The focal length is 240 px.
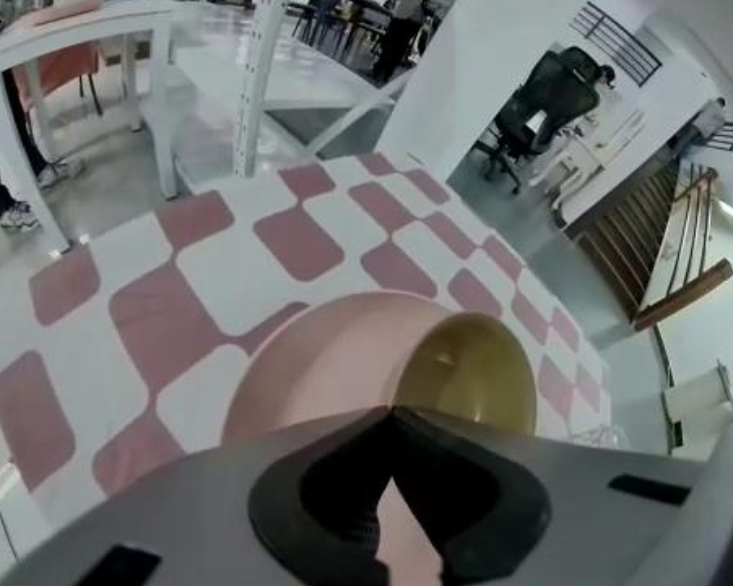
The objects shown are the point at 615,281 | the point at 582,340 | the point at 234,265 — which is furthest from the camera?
the point at 615,281

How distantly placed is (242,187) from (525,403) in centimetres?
32.1

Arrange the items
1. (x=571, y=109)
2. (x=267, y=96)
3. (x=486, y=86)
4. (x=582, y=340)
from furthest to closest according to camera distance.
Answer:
(x=571, y=109), (x=486, y=86), (x=267, y=96), (x=582, y=340)

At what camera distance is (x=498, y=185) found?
1.847m

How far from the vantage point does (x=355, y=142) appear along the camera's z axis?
144.7cm

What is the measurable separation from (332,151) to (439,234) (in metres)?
1.260

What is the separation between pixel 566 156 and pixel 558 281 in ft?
5.337

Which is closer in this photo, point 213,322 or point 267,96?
point 213,322

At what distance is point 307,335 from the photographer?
16.7 centimetres

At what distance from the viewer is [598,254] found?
6.309 ft

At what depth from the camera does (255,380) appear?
0.135 metres

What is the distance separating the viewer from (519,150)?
149.2cm

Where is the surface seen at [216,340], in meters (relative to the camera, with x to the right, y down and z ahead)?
(-0.108, 0.034, 0.163)

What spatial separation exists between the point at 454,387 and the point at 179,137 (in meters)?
1.412

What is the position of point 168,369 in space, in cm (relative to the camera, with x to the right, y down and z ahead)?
(-13.5, 5.2, 14.0)

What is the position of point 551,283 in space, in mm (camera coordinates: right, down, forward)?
(1296, -66, 1446)

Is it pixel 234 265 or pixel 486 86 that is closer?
pixel 234 265

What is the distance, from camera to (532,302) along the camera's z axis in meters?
0.349

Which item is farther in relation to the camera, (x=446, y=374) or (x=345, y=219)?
(x=345, y=219)

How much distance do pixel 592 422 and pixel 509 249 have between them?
1.090 feet

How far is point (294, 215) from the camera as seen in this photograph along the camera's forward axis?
0.248m

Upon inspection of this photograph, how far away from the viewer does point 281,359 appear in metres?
0.152

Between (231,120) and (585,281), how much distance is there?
289.9 centimetres
